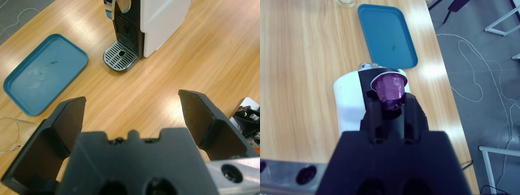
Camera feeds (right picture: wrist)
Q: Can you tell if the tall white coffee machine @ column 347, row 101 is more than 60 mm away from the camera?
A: Yes
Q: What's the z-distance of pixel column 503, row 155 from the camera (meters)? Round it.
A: Close to 1.70 m.
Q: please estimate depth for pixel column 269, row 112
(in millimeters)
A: Close to 256 mm.
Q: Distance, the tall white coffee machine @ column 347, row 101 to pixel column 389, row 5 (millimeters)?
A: About 485 mm.
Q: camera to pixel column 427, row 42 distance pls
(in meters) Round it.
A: Roughly 0.49 m.
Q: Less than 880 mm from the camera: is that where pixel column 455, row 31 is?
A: No
